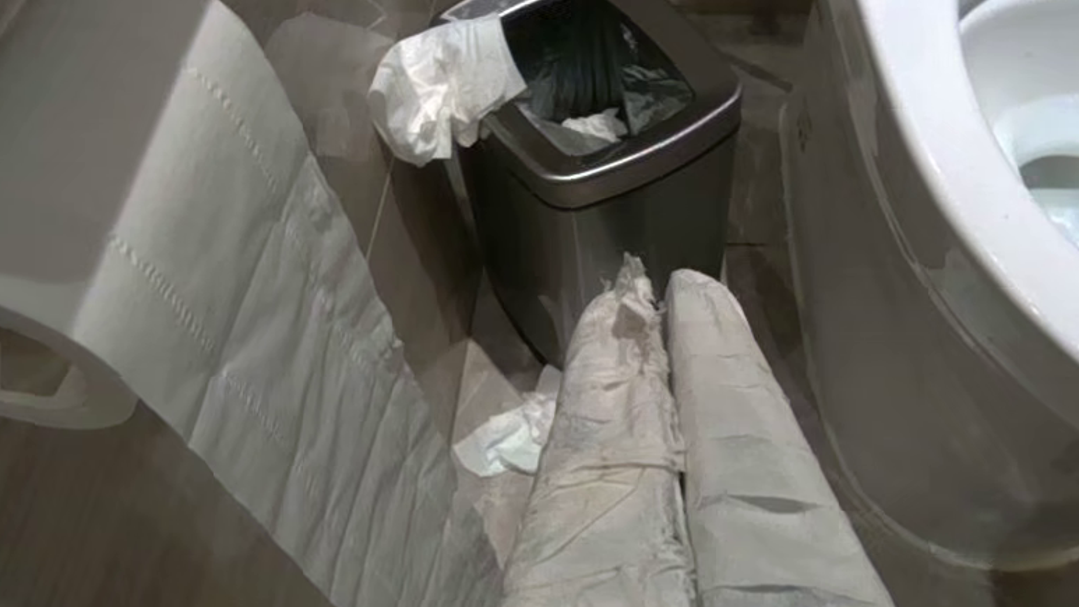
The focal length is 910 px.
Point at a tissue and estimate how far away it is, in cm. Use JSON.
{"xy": [450, 76], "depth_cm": 67.1}
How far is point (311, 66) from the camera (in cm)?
52.9
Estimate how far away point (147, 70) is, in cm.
21.9
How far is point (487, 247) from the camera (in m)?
0.816
